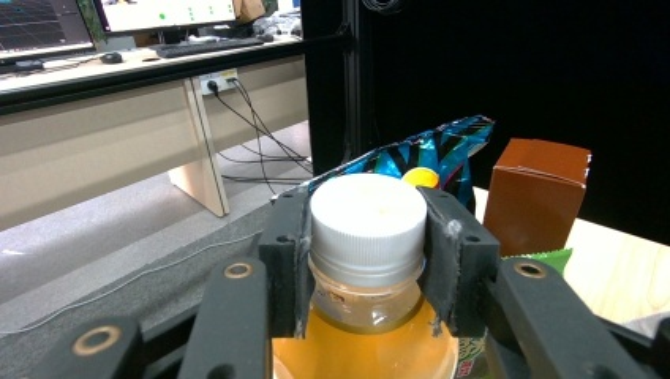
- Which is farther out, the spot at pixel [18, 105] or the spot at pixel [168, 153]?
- the spot at pixel [168, 153]
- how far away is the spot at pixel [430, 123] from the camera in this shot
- 1241 mm
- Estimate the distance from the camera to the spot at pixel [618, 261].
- 401 mm
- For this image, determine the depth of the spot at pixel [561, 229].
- 206 mm
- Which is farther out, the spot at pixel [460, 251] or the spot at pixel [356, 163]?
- the spot at pixel [356, 163]
